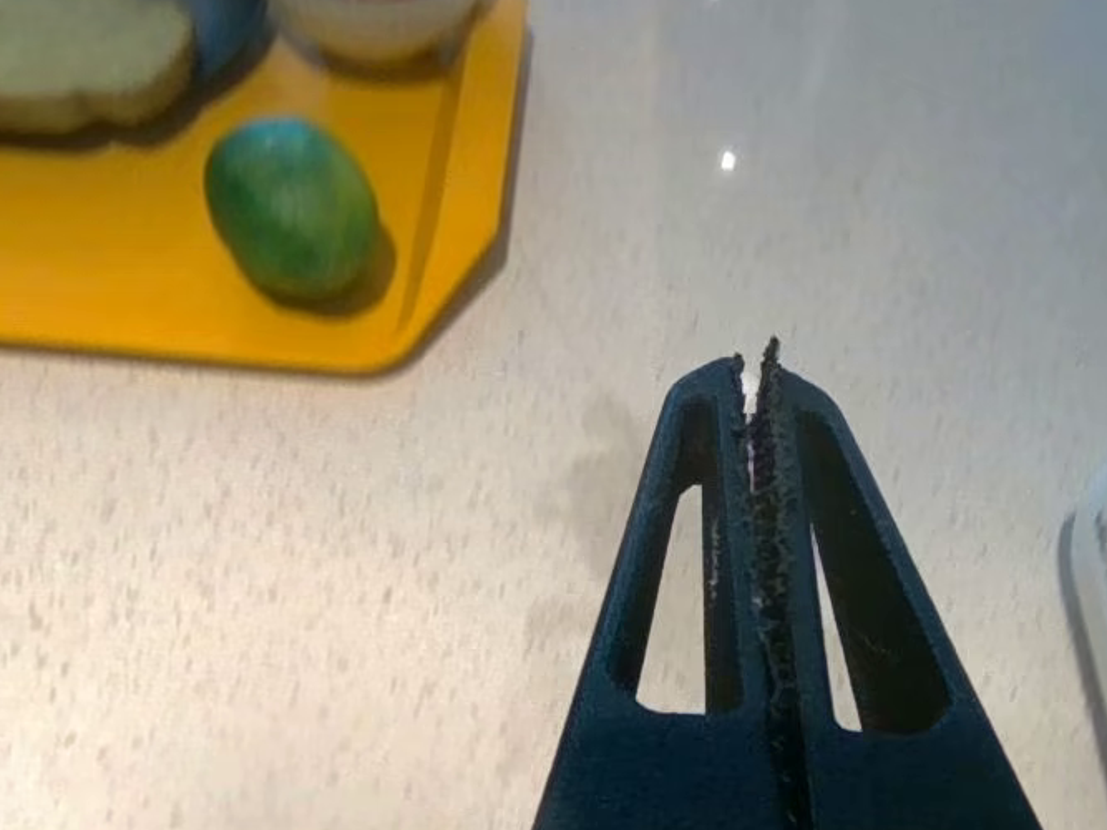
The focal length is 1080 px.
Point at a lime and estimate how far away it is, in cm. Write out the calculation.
Position in the image: (294, 211)
Edge pixels: (243, 127), (346, 290)
Size in pixels = √((346 − 243)² + (290 − 127)²) = 193 px
Real size ≈ 7.1 cm
Depth = focal length × real size / size in pixels = 1080 × 7.1 / 193 = 39.7 cm
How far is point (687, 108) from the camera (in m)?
0.527
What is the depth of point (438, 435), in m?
0.412
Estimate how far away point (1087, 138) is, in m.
0.550
